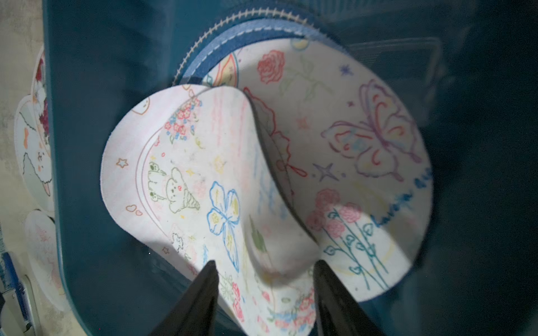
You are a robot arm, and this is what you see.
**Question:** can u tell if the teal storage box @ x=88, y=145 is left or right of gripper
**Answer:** Left for the teal storage box @ x=88, y=145.

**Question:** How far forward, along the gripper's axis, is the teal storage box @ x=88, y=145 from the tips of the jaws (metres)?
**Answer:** Approx. 0.079 m.

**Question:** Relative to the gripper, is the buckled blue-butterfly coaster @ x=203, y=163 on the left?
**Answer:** Yes

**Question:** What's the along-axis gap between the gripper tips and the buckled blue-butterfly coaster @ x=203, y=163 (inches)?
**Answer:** The buckled blue-butterfly coaster @ x=203, y=163 is 2.9 in ahead.

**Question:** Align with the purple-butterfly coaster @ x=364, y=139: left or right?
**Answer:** Right!

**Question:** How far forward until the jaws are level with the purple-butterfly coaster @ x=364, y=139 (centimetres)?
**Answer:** I'd say 4.4 cm.

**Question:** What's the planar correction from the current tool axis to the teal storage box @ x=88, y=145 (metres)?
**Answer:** Go 0.144 m left and 0.035 m up.

